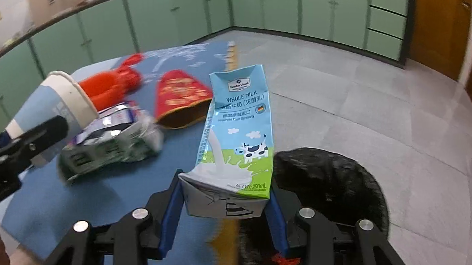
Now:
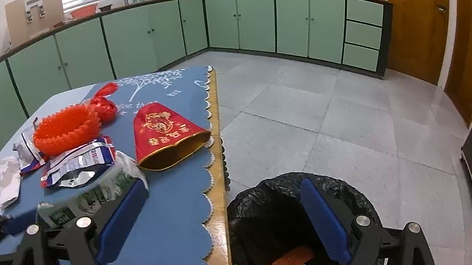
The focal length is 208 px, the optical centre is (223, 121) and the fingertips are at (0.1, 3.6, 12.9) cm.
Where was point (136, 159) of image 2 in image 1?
[154, 117]
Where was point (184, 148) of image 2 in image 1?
[199, 111]
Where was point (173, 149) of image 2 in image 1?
[188, 110]
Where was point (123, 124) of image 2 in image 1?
[147, 90]
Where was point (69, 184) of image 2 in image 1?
[93, 142]
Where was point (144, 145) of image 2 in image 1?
[162, 105]
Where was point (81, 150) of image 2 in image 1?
[108, 112]
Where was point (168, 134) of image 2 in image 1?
[185, 97]
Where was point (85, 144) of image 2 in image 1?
[112, 107]
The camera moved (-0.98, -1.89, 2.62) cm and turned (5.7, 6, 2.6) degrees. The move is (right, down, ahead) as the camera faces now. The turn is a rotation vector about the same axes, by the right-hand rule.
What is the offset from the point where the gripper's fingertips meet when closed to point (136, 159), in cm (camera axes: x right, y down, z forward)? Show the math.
Match in image 1: (154, 117)
Lens distortion: too large to triangulate
Depth by eye ≈ 20.9 cm
Right of the camera ≈ -9.4 cm
Down from the camera ≈ 4.1 cm
From the fingertips = (right, down, depth) - fingertips = (-9.4, 4.1, 20.9) - (0.1, 3.6, 12.9) = (-9.5, 0.5, 8.0) cm
Between the fingers? no
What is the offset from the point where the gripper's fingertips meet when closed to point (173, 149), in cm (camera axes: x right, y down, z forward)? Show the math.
Match in image 1: (188, 110)
Lens distortion: too large to triangulate
Depth by eye ≈ 24.0 cm
Right of the camera ≈ -5.8 cm
Down from the camera ≈ 3.4 cm
From the fingertips = (right, down, depth) - fingertips = (-5.8, 3.4, 24.0) - (0.1, 3.6, 12.9) = (-5.9, -0.2, 11.1) cm
Between the fingers? no
